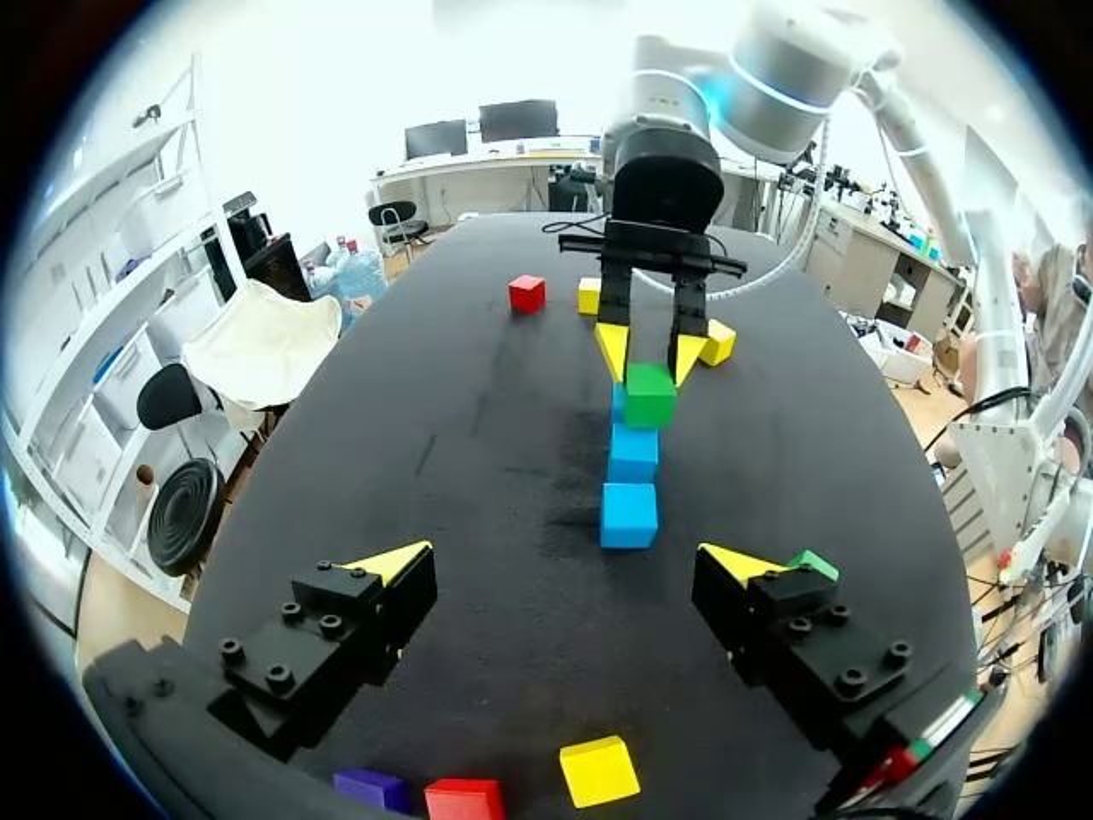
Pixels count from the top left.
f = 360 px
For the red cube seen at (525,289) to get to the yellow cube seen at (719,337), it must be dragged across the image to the right.
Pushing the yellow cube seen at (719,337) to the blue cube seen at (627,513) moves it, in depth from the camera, closer
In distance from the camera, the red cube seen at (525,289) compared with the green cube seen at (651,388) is farther.
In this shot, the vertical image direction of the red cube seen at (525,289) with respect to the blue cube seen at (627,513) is up.
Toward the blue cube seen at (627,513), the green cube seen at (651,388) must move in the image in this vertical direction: down.
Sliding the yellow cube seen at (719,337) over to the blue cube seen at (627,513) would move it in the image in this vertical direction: down.
